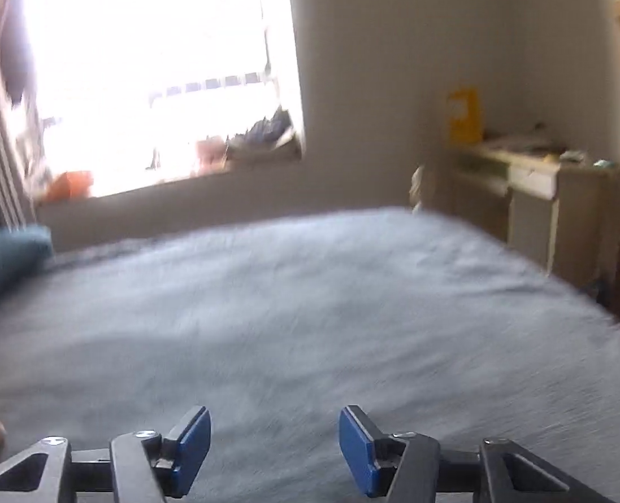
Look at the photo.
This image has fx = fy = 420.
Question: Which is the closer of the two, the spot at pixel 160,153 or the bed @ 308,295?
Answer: The bed @ 308,295

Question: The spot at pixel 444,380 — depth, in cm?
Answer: Around 51.8cm

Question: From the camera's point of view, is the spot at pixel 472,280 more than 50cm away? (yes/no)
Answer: Yes

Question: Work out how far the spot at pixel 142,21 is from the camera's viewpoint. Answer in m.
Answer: Around 2.135m

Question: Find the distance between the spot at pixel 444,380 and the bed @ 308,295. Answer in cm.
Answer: Around 35.8cm

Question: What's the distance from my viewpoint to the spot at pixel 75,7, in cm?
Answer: Around 195.3cm

